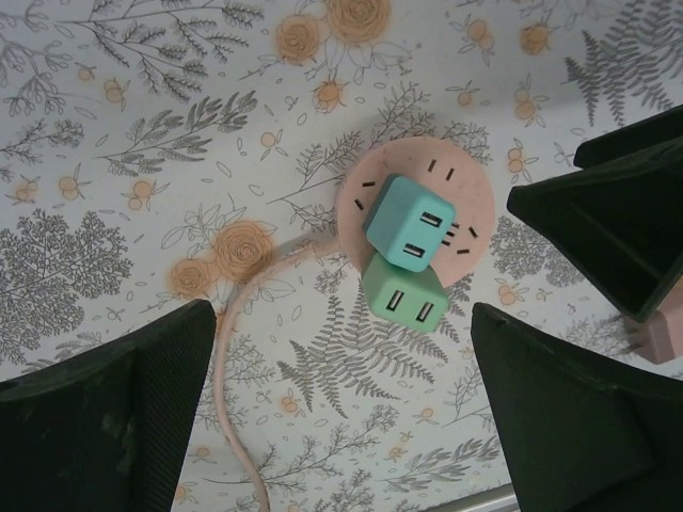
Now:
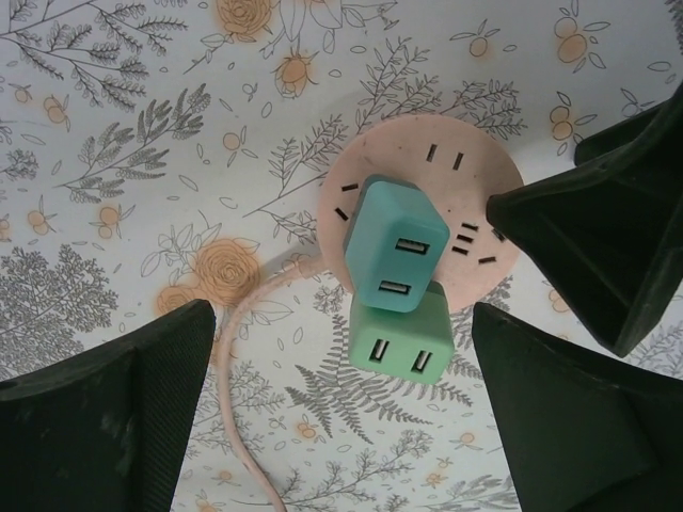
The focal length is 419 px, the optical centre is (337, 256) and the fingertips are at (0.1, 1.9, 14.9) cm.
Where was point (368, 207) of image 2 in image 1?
[394, 192]
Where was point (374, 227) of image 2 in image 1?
[401, 205]
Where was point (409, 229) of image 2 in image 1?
[431, 206]
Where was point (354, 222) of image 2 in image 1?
[377, 207]
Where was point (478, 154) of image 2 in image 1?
[464, 171]
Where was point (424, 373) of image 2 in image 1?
[424, 323]
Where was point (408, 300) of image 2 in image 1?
[420, 262]
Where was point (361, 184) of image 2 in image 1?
[381, 180]
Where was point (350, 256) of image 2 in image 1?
[372, 231]
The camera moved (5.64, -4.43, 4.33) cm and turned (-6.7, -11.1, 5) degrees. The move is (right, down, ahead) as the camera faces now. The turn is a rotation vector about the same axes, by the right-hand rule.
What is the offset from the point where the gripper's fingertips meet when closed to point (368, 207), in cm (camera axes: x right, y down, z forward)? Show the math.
Match in image 1: (394, 192)
Lens distortion: small
Without the rotation = (394, 192) rotated by (6.7, 11.1, -5) degrees = (474, 128)
Disparity in x = 474 - 368 = 106 px
Pixels from centre = 474 - 337 = 137 px
Depth = (focal length × move right - pixels from centre × move ahead) / disparity = (419 × 5.64 - 137 × 4.33) / 106 = (2363.16 - 593.21) / 106 = 1769.95 / 106 = 16.7 cm
Right of the camera = (x - centre x) × depth / focal length = (368 - 337) × 16.7 / 419 = 1.2 cm
Down from the camera = (y - centre y) × depth / focal length = (207 - 256) × 16.7 / 419 = -2.0 cm
From the fingertips = (right, down, depth) - fingertips = (1.2, -2.0, 16.7) - (0.1, 1.9, 14.9) = (1.1, -3.9, 1.8) cm
Would the fingertips close on that exact spot? no
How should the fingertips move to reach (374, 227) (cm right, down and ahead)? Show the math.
Match in image 1: (401, 205)
Lens distortion: small
Without the rotation = (401, 205) rotated by (6.7, 11.1, -5) degrees = (483, 141)
Disparity in x = 483 - 374 = 109 px
Pixels from centre = 483 - 337 = 146 px
Depth = (focal length × move right - pixels from centre × move ahead) / disparity = (419 × 5.64 - 146 × 4.33) / 109 = (2363.16 - 632.18) / 109 = 1730.98 / 109 = 15.9 cm
Right of the camera = (x - centre x) × depth / focal length = (374 - 337) × 15.9 / 419 = 1.4 cm
Down from the camera = (y - centre y) × depth / focal length = (227 - 256) × 15.9 / 419 = -1.1 cm
From the fingertips = (right, down, depth) - fingertips = (1.4, -1.1, 15.9) - (0.1, 1.9, 14.9) = (1.3, -3.0, 1.0) cm
Would the fingertips close on that exact spot? no
